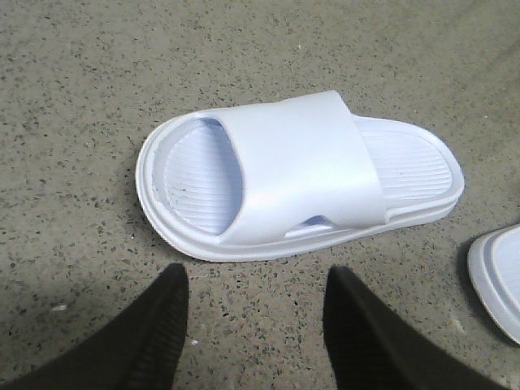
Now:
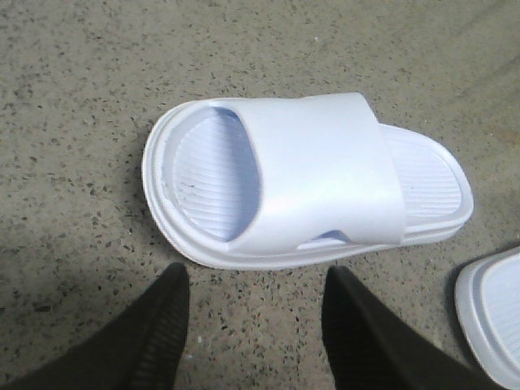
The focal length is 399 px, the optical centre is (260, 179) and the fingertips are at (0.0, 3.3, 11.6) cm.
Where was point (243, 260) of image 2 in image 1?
[236, 251]
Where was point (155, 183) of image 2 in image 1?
[147, 189]
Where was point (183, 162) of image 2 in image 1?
[174, 170]
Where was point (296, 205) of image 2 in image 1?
[278, 196]
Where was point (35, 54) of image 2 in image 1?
[38, 90]
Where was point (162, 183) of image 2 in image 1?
[153, 188]
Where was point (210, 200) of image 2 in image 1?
[202, 201]
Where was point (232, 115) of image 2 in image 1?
[218, 124]
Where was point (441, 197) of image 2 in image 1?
[431, 180]
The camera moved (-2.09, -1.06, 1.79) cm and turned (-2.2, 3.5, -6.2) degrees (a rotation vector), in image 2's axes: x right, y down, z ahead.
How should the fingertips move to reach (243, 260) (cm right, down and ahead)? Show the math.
In image 1: (236, 251)
Lens distortion: small
Without the rotation = (236, 251) rotated by (2.2, -3.5, 6.2) degrees = (205, 231)
Disparity in x = 205 - 243 = -38 px
Pixels from centre = 205 - 260 = -55 px
Depth = (focal length · move right - pixels from centre · move ahead) / disparity = (399 · (-2.09) - (-55) · 1.79) / (-38) = (-833.91 - (-98.45)) / (-38) = -735.46 / (-38) = 19.4 cm
Right of the camera = (x - centre x) · depth / focal length = (243 - 260) · 19.4 / 399 = -0.8 cm
Down from the camera = (y - centre y) · depth / focal length = (260 - 179) · 19.4 / 399 = 3.9 cm
From the fingertips = (right, down, depth) - fingertips = (-0.8, 3.9, 19.4) - (0.0, 3.3, 11.6) = (-0.8, 0.6, 7.8) cm
If I closed now, would that point be between the fingertips? no
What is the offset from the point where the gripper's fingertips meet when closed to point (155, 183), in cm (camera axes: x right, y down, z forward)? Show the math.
In image 1: (147, 189)
Lens distortion: small
Without the rotation = (147, 189) rotated by (2.2, -3.5, 6.2) degrees = (121, 160)
Disparity in x = 121 - 155 = -34 px
Pixels from centre = 121 - 260 = -139 px
Depth = (focal length · move right - pixels from centre · move ahead) / disparity = (399 · (-2.09) - (-139) · 1.79) / (-34) = (-833.91 - (-248.81)) / (-34) = -585.1 / (-34) = 17.2 cm
Right of the camera = (x - centre x) · depth / focal length = (155 - 260) · 17.2 / 399 = -4.5 cm
Down from the camera = (y - centre y) · depth / focal length = (183 - 179) · 17.2 / 399 = 0.2 cm
From the fingertips = (right, down, depth) - fingertips = (-4.5, 0.2, 17.2) - (0.0, 3.3, 11.6) = (-4.5, -3.1, 5.6) cm
If I closed now, would that point be between the fingertips? no
